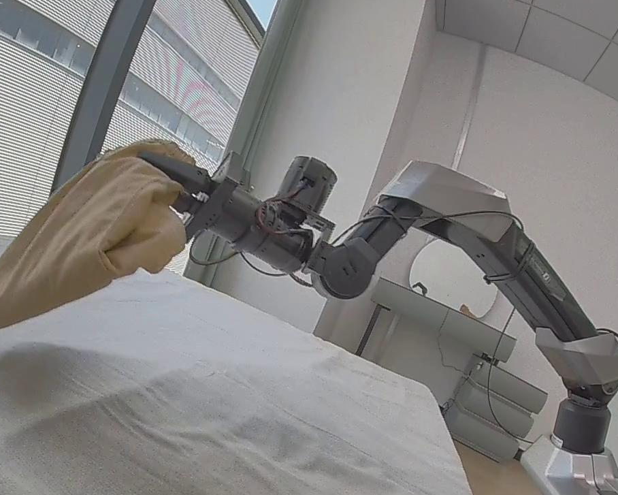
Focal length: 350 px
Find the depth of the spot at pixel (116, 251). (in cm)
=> I'd estimate 25.7 cm.
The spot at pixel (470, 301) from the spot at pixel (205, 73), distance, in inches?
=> About 92.6 in.
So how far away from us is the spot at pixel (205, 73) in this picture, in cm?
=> Estimated at 189.0 cm.
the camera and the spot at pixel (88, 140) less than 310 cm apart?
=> yes
